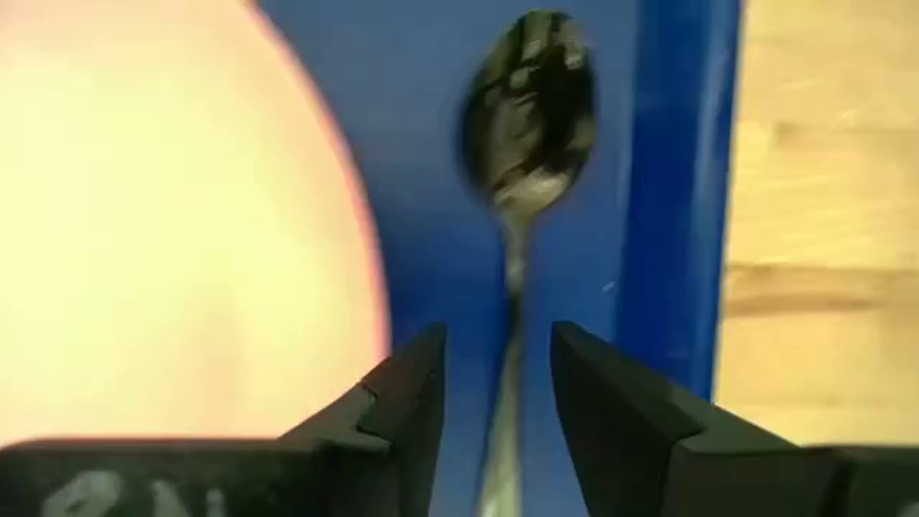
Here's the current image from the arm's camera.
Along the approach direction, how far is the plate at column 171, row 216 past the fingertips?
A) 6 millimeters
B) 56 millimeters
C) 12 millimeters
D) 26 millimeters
D)
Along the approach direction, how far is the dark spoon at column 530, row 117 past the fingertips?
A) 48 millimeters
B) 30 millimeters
B)
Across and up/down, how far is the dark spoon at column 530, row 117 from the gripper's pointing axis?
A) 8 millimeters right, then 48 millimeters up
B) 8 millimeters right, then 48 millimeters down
A)
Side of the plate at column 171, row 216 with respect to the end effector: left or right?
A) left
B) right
A)
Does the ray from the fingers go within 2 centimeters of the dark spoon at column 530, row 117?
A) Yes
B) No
B)
